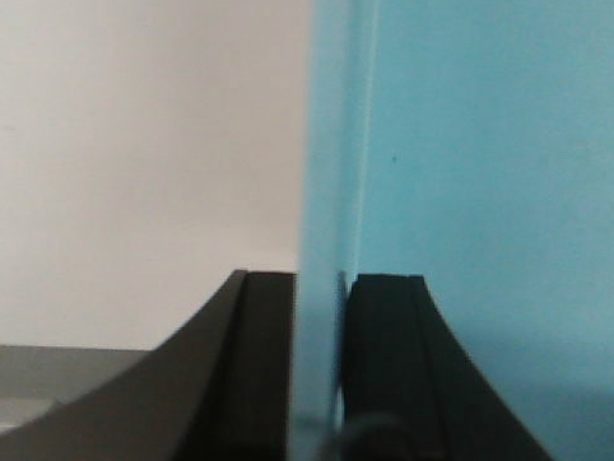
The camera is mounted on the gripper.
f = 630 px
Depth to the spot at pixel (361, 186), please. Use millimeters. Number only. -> 209
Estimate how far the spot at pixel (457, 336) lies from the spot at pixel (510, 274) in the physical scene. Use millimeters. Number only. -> 25
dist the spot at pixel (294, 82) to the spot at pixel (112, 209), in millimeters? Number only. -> 86
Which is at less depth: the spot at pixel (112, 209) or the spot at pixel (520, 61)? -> spot at pixel (520, 61)
